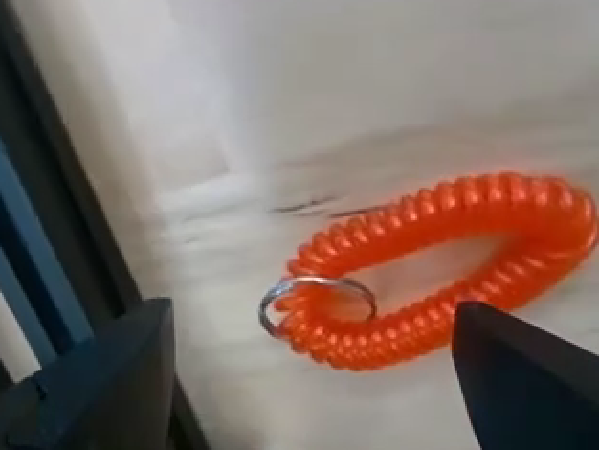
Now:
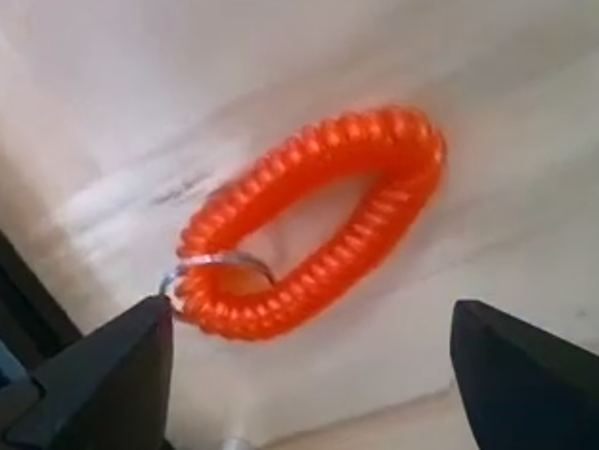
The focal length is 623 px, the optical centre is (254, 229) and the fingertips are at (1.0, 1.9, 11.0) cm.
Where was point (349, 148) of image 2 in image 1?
[505, 208]
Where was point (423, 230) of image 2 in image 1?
[549, 301]
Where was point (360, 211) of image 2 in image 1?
[491, 269]
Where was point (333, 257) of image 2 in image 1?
[451, 306]
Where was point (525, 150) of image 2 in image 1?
out of view
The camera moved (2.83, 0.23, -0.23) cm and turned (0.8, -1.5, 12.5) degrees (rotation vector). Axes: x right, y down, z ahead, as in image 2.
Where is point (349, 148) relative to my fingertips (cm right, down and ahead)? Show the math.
Same point in image 1: (505, 208)
Lens distortion: small
With the camera's turn undone = (505, 208) rotated by (-0.8, 1.5, -12.5) degrees = (514, 160)
Shift in x = 514 − 349 = 165 px
Pixels from centre = 514 − 254 = 260 px
Depth = (focal length × move right − pixels from centre × move ahead) ÷ shift = (623 × 2.83 − 260 × (-0.23)) ÷ 165 = (1763.09 − (-59.8)) ÷ 165 = 1822.89 ÷ 165 = 11.0 cm
Right of the camera = (x − centre x) × depth ÷ focal length = (349 − 254) × 11.0 ÷ 623 = 1.7 cm
Down from the camera = (y − centre y) × depth ÷ focal length = (148 − 229) × 11.0 ÷ 623 = -1.4 cm
Offset = (right, down, depth) − fingertips = (1.7, -1.4, 11.0) − (1.0, 1.9, 11.0) = (0.7, -3.3, 0.0) cm
Between the fingers? no
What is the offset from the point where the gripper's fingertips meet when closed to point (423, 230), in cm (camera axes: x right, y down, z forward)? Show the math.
Same point in image 1: (549, 301)
Lens distortion: small
With the camera's turn undone = (549, 301) rotated by (-0.8, 1.5, -12.5) degrees = (579, 242)
Shift in x = 579 − 423 = 156 px
Pixels from centre = 579 − 254 = 325 px
Depth = (focal length × move right − pixels from centre × move ahead) ÷ shift = (623 × 2.83 − 325 × (-0.23)) ÷ 156 = (1763.09 − (-74.75)) ÷ 156 = 1837.84 ÷ 156 = 11.8 cm
Right of the camera = (x − centre x) × depth ÷ focal length = (423 − 254) × 11.8 ÷ 623 = 3.2 cm
Down from the camera = (y − centre y) × depth ÷ focal length = (230 − 229) × 11.8 ÷ 623 = 0.0 cm
Offset = (right, down, depth) − fingertips = (3.2, 0.0, 11.8) − (1.0, 1.9, 11.0) = (2.2, -1.9, 0.8) cm
Between the fingers? maybe
